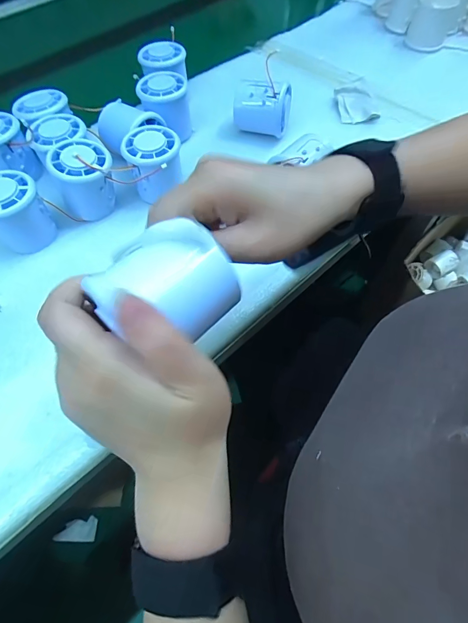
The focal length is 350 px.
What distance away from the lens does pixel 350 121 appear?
1.434 ft

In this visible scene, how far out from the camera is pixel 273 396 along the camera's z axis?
531 mm

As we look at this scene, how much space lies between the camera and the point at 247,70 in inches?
19.89

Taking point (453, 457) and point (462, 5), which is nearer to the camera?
point (453, 457)

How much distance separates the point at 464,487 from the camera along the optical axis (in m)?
0.12

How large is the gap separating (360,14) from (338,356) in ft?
1.89

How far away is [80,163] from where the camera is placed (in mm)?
315

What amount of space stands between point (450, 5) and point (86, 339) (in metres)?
0.68

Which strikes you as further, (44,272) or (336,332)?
(336,332)

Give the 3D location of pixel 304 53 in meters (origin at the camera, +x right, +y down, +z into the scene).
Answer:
(0.105, -0.384, 0.521)

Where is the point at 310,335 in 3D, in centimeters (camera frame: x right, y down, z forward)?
(11.2, 3.6, 50.9)

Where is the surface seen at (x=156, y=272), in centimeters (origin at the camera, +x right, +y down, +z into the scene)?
(-3.5, -1.7, 15.7)

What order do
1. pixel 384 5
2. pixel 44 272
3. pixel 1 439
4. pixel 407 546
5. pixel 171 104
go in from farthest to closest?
1. pixel 384 5
2. pixel 171 104
3. pixel 44 272
4. pixel 1 439
5. pixel 407 546

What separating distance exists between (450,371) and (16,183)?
357 millimetres

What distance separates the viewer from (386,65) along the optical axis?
1.674 ft

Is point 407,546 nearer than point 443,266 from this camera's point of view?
Yes

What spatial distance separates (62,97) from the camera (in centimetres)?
37.6

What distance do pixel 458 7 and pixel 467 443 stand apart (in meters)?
0.66

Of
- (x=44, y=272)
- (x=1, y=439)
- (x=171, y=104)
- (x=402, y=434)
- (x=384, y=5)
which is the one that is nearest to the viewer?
(x=402, y=434)

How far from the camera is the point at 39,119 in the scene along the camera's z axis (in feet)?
1.17

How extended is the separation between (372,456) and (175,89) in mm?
399

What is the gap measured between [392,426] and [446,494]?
0.123 feet

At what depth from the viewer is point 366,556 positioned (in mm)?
129
